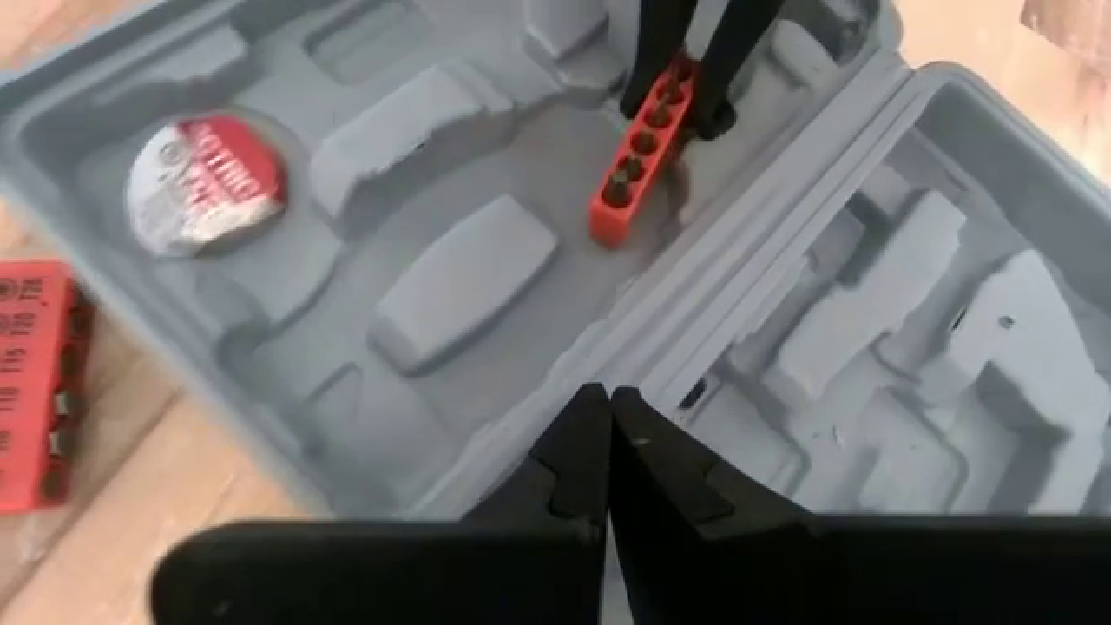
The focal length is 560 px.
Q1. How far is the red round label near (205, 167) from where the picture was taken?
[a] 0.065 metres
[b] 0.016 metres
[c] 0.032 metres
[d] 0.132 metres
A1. d

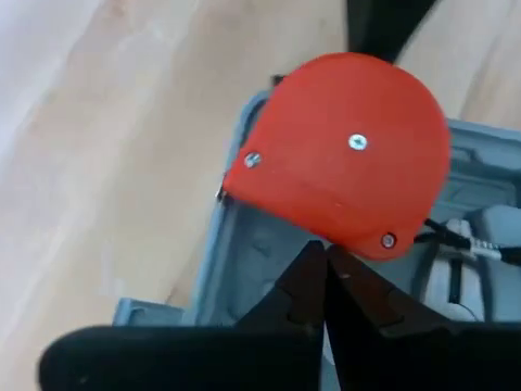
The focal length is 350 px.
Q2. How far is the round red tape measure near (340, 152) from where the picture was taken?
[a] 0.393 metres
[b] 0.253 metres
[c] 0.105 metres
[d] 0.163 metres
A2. c

